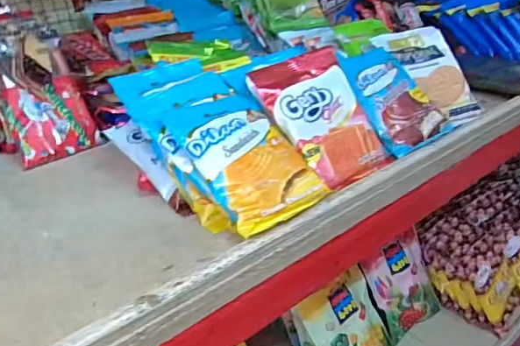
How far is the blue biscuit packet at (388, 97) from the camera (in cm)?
40.4
